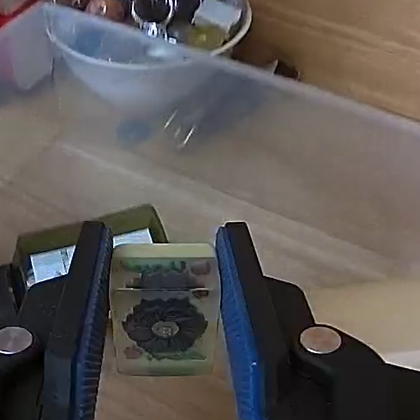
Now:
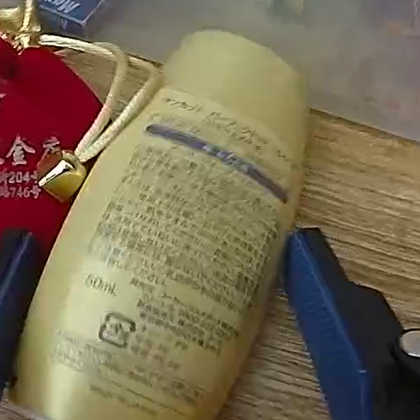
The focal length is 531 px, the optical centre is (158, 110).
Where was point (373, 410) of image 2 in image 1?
on the gripper
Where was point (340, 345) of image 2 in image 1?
on the gripper
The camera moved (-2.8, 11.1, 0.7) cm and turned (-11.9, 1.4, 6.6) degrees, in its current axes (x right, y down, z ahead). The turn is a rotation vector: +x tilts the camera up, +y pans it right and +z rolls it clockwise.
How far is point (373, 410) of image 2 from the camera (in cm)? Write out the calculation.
Match in image 1: it moves with the camera, so can't triangulate
Depth ≈ 6.3 cm
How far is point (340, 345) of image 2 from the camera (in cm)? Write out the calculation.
Match in image 1: it moves with the camera, so can't triangulate
Depth ≈ 7.7 cm
